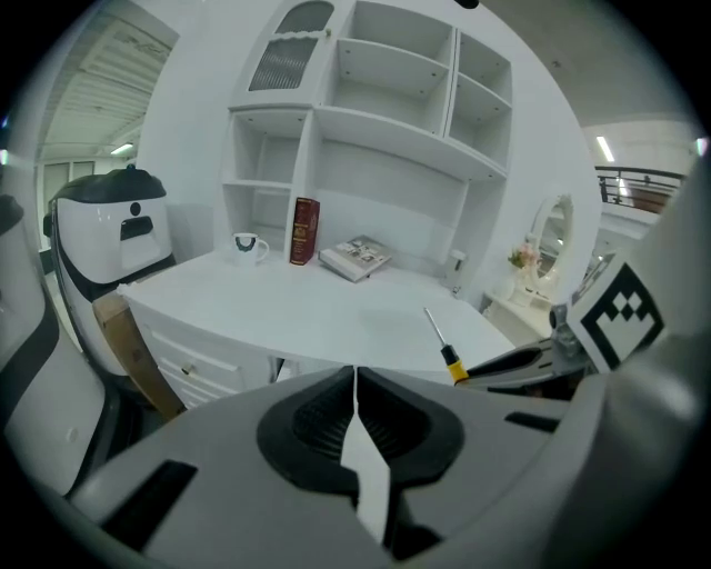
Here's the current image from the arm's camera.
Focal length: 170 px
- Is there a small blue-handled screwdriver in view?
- no
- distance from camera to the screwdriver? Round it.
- about 17 centimeters
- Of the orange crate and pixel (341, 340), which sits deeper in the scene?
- no orange crate in view
